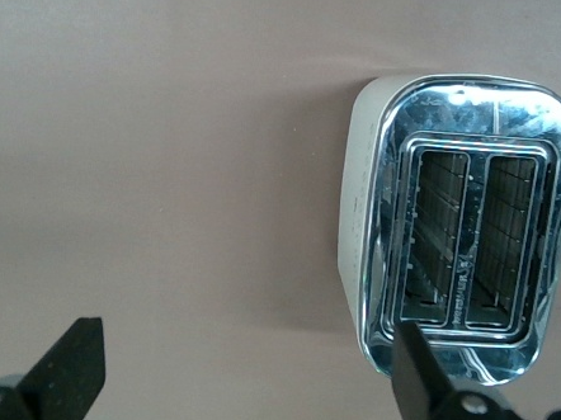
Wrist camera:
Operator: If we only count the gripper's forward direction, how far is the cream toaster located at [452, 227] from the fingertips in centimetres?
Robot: Roughly 21.6 cm.
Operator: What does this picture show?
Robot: A white toaster with a shiny metal top and two slots sits on a plain greyish-beige surface, with dark gripper fingers at the bottom edge of the view.
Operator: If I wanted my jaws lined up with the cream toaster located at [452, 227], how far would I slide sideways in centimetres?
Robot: 14.4 cm to the right.
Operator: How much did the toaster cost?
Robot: Can't tell from the photo.
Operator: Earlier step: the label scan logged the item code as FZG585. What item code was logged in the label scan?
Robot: The logged item code was FZG585.
